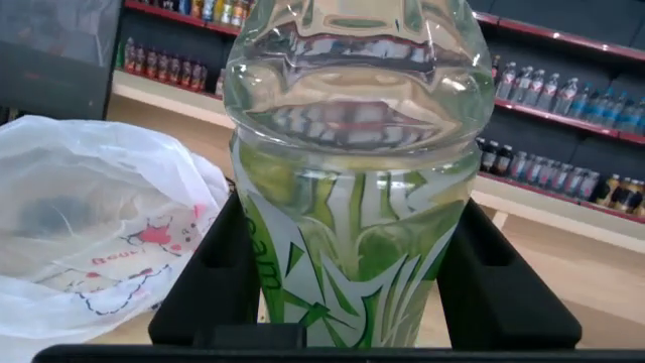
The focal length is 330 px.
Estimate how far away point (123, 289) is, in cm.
35.2
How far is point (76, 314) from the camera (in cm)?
32.6
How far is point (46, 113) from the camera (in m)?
0.582
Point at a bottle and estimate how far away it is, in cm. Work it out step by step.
Location: (549, 89)
Edges: (542, 109), (555, 73)
Size in the image = √((555 - 542)² + (109 - 73)²) = 38 px
Physical size ≈ 19.1 cm
Distance = focal length · physical size / size in the image = 330 · 19.1 / 38 = 165.9 cm
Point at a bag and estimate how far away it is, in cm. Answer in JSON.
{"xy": [113, 197], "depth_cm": 51.2}
